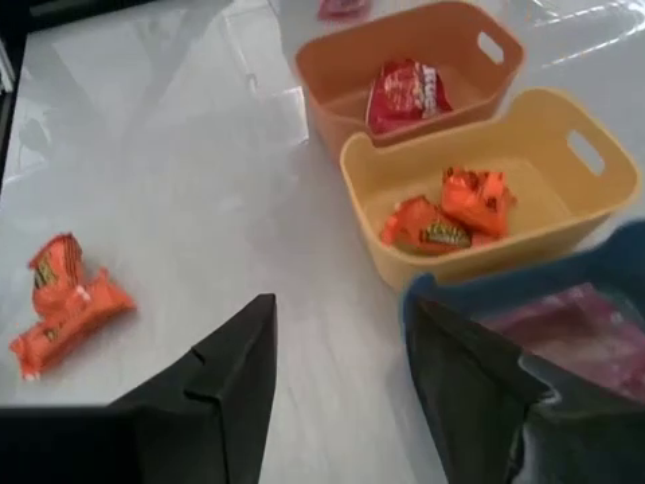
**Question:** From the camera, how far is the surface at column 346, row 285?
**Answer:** About 11.3 in from the camera.

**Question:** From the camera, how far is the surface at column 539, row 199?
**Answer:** About 11.9 in from the camera.

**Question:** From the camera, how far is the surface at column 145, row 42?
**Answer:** About 18.5 in from the camera.

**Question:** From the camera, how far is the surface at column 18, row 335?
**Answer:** About 11.2 in from the camera.

